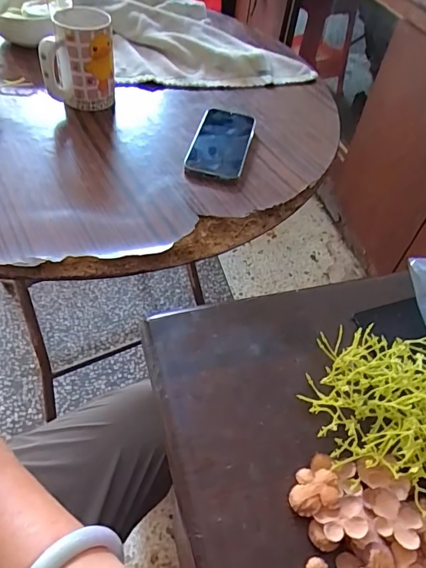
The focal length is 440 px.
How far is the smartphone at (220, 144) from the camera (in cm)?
64.8
